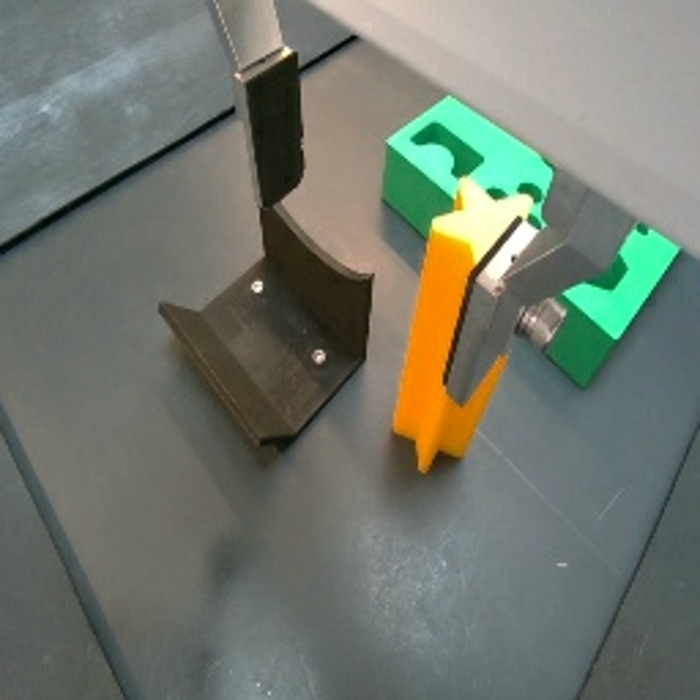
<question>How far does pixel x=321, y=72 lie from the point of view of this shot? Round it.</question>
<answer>0.54 m</answer>
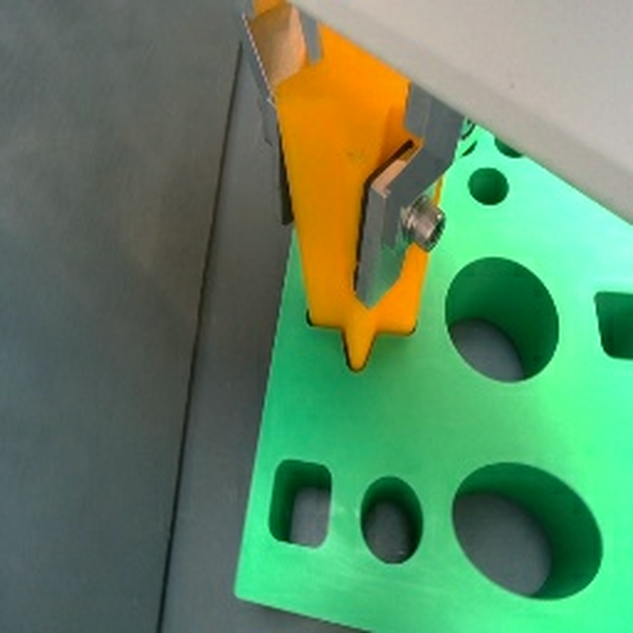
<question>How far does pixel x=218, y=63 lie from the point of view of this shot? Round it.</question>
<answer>0.35 m</answer>
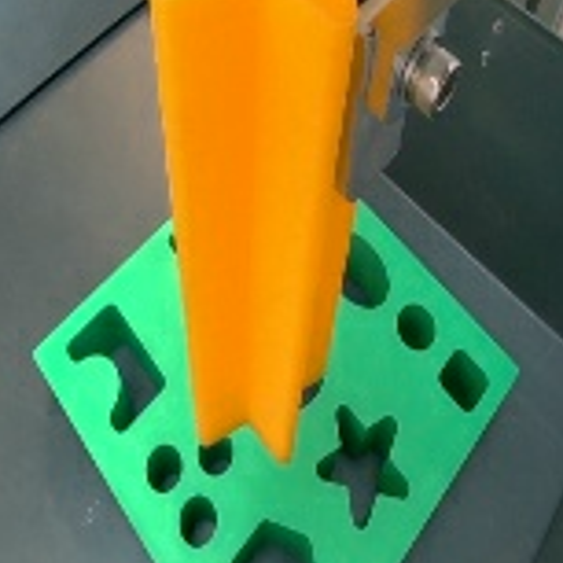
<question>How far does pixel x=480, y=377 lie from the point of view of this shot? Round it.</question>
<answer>0.39 m</answer>
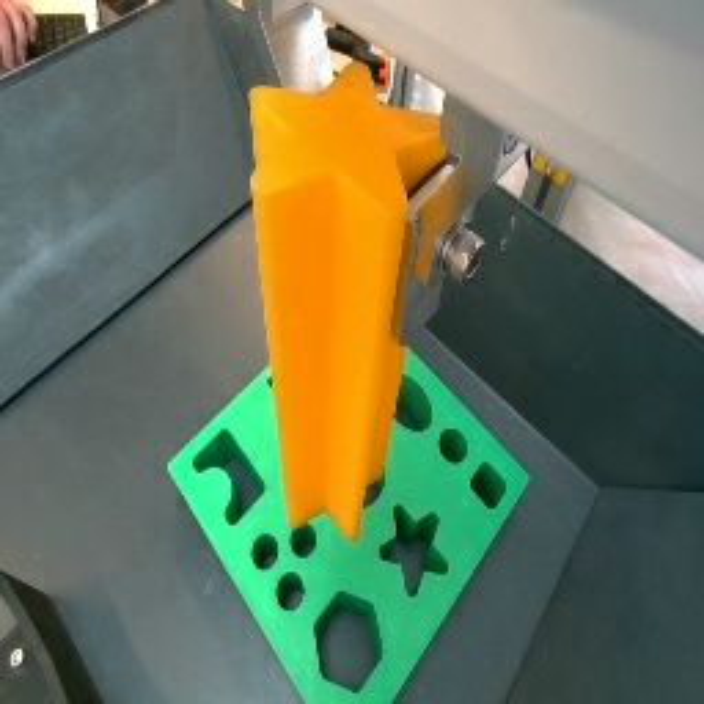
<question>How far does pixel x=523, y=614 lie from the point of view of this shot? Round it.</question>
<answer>0.38 m</answer>
